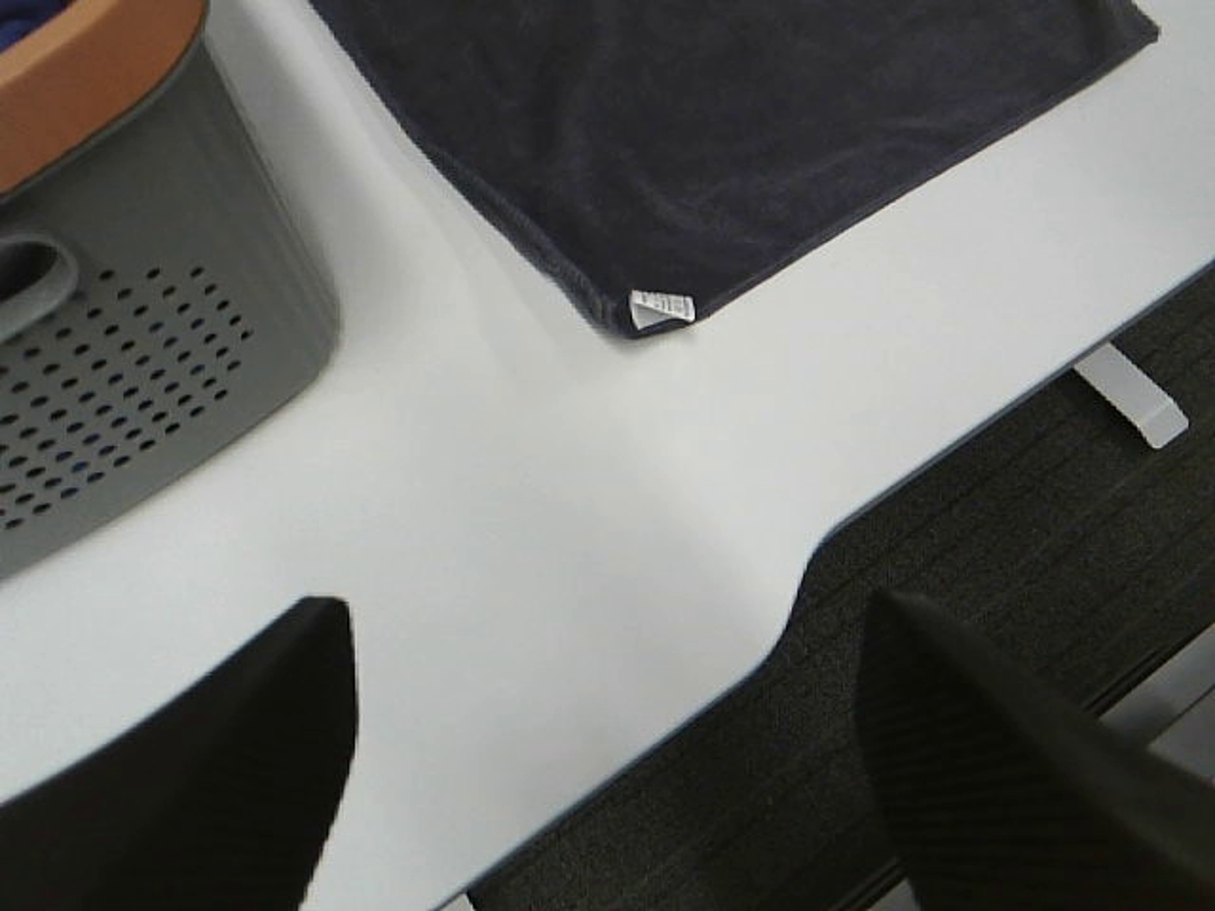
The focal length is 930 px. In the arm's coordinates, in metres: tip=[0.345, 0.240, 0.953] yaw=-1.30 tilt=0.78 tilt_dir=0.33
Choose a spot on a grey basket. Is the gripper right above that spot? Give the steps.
Grey basket: pixel (133, 363)
Where the gripper would land: (629, 764)
Offset right in the picture ≈ -0.162 m
Offset up in the picture ≈ 0.120 m
Picture right, in the arm's axes = (cos(yaw), sin(yaw)) = (cos(-1.30), sin(-1.30)) = (0.267, -0.964)
Picture up, in the arm's axes = (-sin(yaw), cos(yaw)) = (0.964, 0.267)
Move = offset right · picture right + offset up · picture up = -0.162 · (0.267, -0.964) + 0.120 · (0.964, 0.267) = (0.072, 0.188) m
Target = tip + move = (0.345, 0.240) + (0.072, 0.188) = (0.417, 0.428) m
Length of the move = √(0.072² + 0.188²) = 0.201 m
Lined up (within 0.02 m)? 0.201 ≥ 0.02, so no
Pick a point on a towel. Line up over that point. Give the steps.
Towel: pixel (741, 133)
Where the gripper would land: (629, 764)
Offset right in the picture ≈ 0.055 m
Offset up in the picture ≈ 0.279 m
Picture right, in the arm's axes = (cos(yaw), sin(yaw)) = (cos(-1.30), sin(-1.30)) = (0.267, -0.964)
Picture up, in the arm's axes = (-sin(yaw), cos(yaw)) = (0.964, 0.267)
Move = offset right · picture right + offset up · picture up = 0.055 · (0.267, -0.964) + 0.279 · (0.964, 0.267) = (0.284, 0.021) m
Target = tip + move = (0.345, 0.240) + (0.284, 0.021) = (0.629, 0.261) m
Length of the move = √(0.284² + 0.021²) = 0.285 m
Already lined up (within 0.02 m)? 0.285 ≥ 0.02, so no
